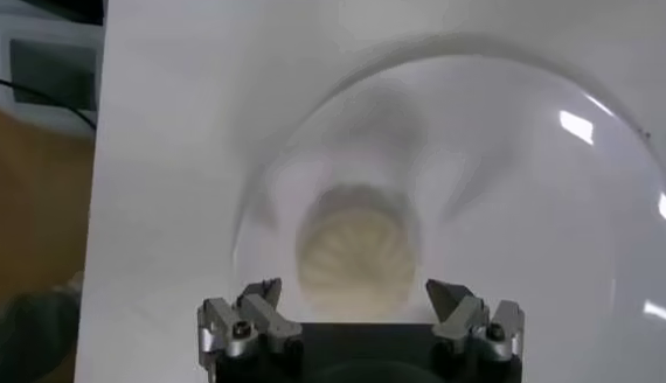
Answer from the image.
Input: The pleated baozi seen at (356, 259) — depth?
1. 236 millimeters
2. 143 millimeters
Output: 1. 236 millimeters
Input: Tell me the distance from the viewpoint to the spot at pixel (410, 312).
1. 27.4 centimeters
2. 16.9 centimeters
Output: 1. 27.4 centimeters
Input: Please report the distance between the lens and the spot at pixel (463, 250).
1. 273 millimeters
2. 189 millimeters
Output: 1. 273 millimeters
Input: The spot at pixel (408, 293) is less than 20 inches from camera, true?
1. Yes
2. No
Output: 1. Yes
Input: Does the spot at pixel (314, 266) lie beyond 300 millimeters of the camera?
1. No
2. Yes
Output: 1. No
